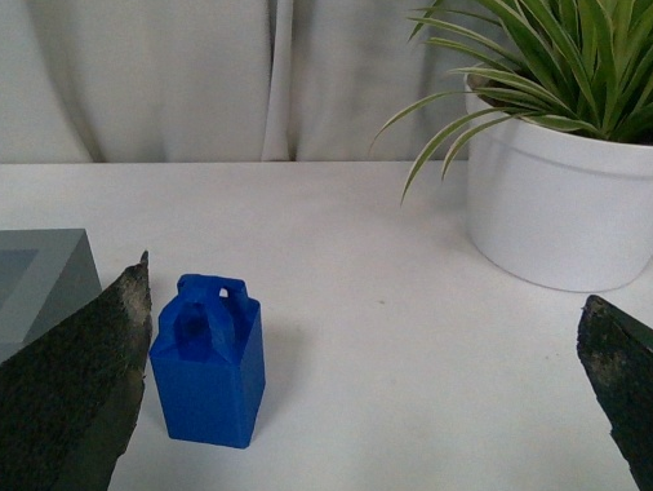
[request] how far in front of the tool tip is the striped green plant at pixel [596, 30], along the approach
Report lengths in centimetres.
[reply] 24.5 cm
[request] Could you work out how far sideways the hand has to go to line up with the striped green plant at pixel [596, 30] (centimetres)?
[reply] 16.5 cm to the right
